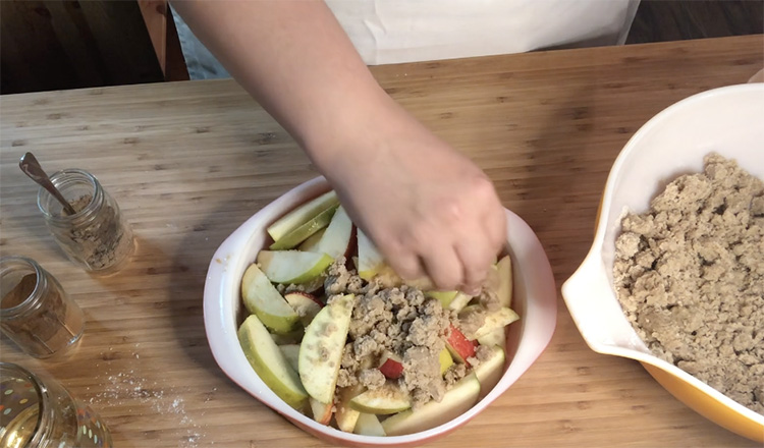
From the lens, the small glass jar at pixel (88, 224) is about 683 mm away.
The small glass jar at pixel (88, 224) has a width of 52 mm.
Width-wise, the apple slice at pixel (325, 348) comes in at 28 mm.
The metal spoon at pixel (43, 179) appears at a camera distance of 661 mm.
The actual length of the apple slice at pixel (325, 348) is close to 68 mm.
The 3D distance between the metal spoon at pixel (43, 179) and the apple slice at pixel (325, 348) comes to 232 mm.
